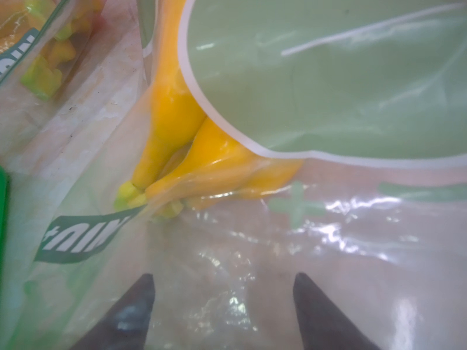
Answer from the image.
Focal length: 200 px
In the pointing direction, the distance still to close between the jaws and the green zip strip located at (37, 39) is 147 millimeters.
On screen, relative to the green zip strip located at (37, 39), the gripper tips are lower.
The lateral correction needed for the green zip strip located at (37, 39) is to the left.
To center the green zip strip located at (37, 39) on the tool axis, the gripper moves 171 millimeters left and 108 millimeters up.
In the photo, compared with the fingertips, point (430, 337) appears lower.
